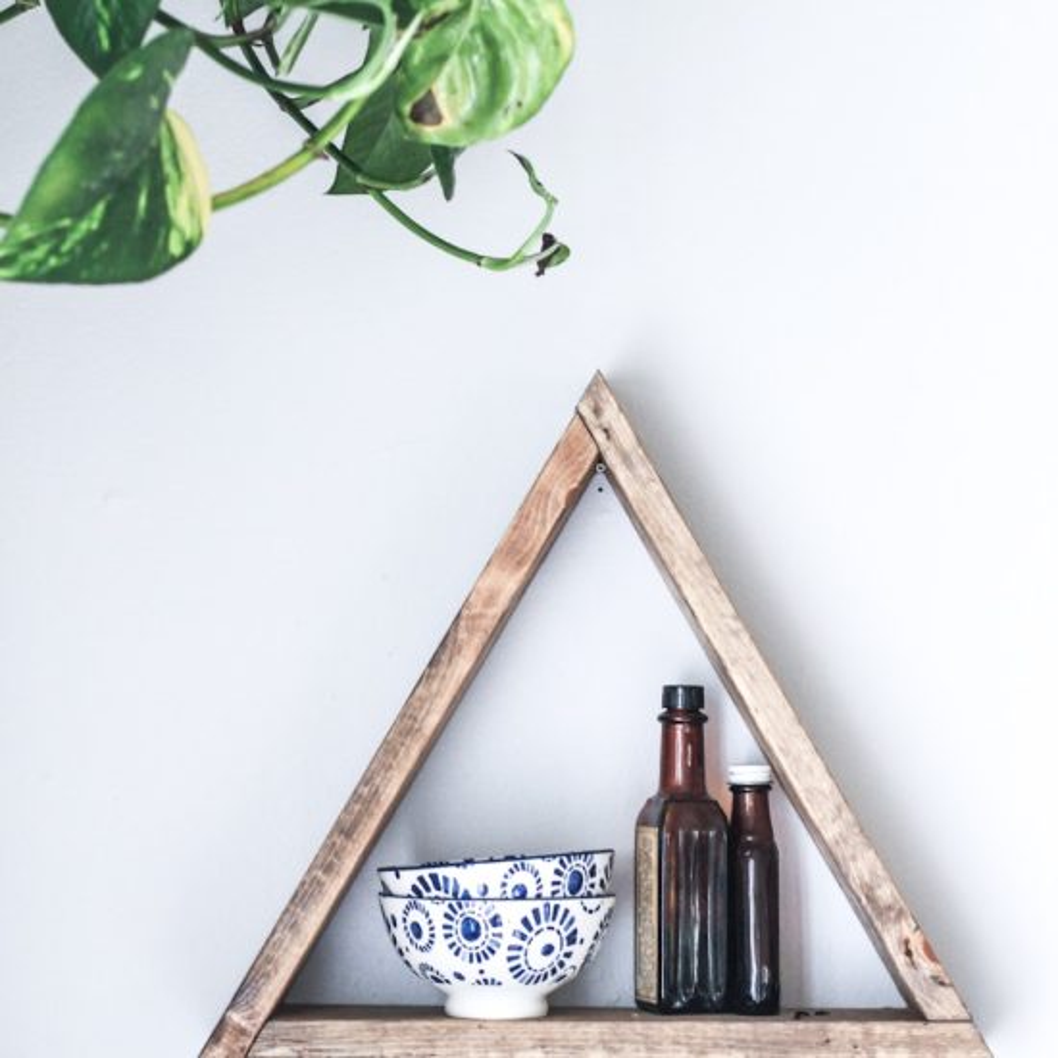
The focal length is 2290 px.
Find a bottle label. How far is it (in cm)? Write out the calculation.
Position in the image: (647, 914)
Opposite edges: (645, 828), (647, 1001)
Span in pixels = sqrt((647 - 645)^2 + (1001 - 828)^2) = 173 px
True span ≈ 9.2 cm
Depth = focal length * true span / span in pixels = 2290 * 9.2 / 173 = 121.8 cm
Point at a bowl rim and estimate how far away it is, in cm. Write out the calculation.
Position in the image: (491, 860)
Opposite edges: (376, 870), (612, 851)
Span in pixels = sqrt((612 - 376)^2 + (870 - 851)^2) = 237 px
True span ≈ 12.6 cm
Depth = focal length * true span / span in pixels = 2290 * 12.6 / 237 = 121.7 cm
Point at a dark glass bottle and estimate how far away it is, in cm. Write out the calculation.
Position in the image: (681, 872)
Opposite edges: (681, 687), (681, 1010)
Span in pixels = 1010 - 687 = 323 px
True span ≈ 17.1 cm
Depth = focal length * true span / span in pixels = 2290 * 17.1 / 323 = 121.2 cm
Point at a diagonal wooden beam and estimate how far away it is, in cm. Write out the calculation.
Position in the image: (768, 710)
Opposite edges: (589, 387), (941, 1016)
Span in pixels = sqrt((941 - 589)^2 + (1016 - 387)^2) = 721 px
True span ≈ 37.8 cm
Depth = focal length * true span / span in pixels = 2290 * 37.8 / 721 = 120.1 cm
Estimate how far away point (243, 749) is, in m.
1.322
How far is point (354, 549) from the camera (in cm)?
133.7
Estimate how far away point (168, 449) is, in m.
1.357
